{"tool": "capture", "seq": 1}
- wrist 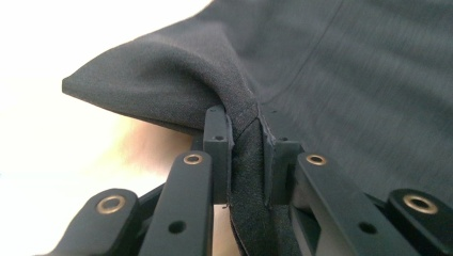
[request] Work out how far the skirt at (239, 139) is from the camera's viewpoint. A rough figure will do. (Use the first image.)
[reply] Estimated at 0.10 m.
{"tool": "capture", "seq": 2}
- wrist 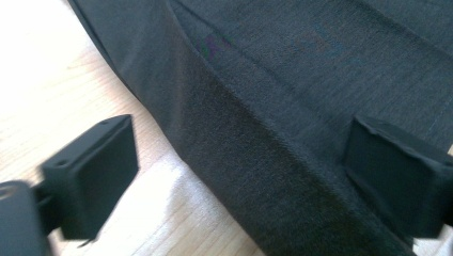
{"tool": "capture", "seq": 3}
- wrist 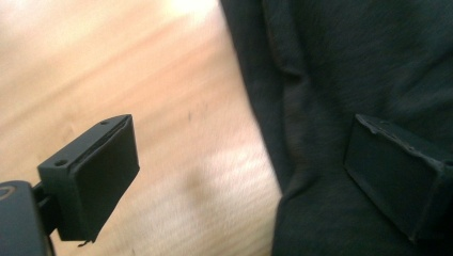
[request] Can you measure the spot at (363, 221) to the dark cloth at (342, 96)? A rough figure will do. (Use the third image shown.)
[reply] Just about 0.05 m.
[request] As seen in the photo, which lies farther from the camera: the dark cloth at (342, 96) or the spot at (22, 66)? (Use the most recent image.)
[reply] Probably the spot at (22, 66).
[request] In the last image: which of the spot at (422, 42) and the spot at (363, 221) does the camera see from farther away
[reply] The spot at (422, 42) is the farther one.
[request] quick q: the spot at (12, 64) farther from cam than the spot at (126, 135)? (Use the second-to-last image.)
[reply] Yes.
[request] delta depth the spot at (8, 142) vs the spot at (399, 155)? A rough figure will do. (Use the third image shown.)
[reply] It's 0.09 m farther away.
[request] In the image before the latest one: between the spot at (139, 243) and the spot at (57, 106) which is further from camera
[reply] The spot at (57, 106) is deeper.
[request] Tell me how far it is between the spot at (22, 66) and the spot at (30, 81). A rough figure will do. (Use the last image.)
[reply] That's roughly 0.02 m.
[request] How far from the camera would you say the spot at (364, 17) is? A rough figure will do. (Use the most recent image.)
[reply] Somewhere near 0.13 m.
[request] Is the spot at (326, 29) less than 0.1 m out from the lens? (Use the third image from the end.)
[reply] No.
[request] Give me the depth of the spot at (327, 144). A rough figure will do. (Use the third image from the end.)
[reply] It's 0.19 m away.
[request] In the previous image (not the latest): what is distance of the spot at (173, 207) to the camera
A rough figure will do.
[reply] 0.13 m.
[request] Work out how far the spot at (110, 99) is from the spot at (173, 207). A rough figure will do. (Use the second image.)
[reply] 0.09 m or so.
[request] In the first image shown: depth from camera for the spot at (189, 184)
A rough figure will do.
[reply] Roughly 0.07 m from the viewpoint.
